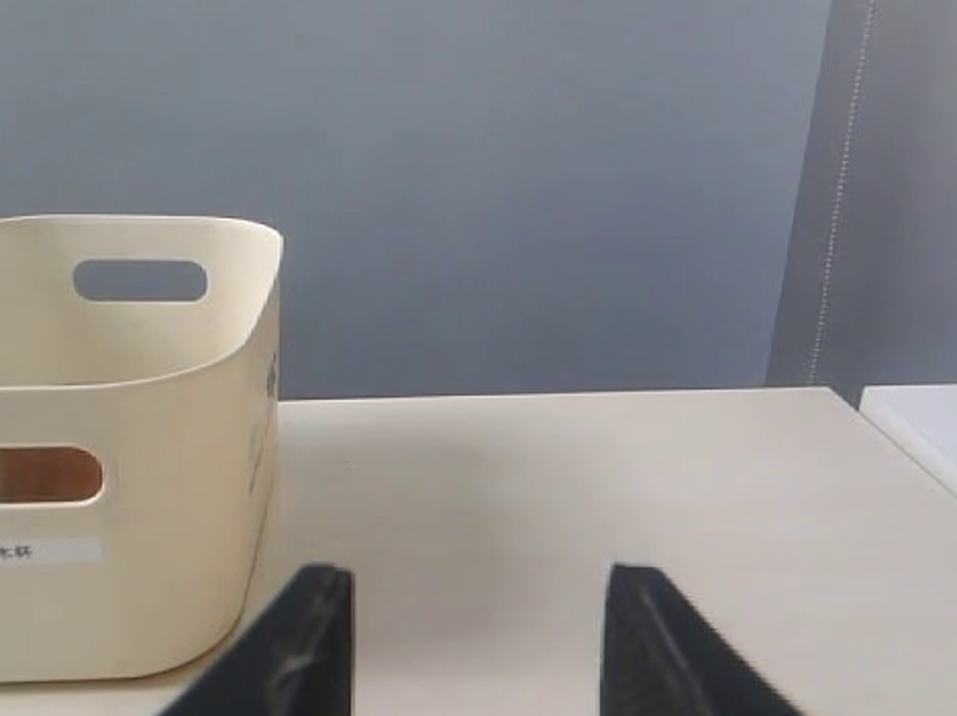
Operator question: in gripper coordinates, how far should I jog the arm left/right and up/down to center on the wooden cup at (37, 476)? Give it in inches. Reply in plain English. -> To line the gripper up with the wooden cup at (37, 476) in its own frame, it should move 8.6 in left and 6.1 in down.
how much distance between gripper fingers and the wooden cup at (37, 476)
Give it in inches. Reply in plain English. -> From the fingertips, the distance to the wooden cup at (37, 476) comes to 17.4 in.
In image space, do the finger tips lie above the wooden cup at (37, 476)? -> No.
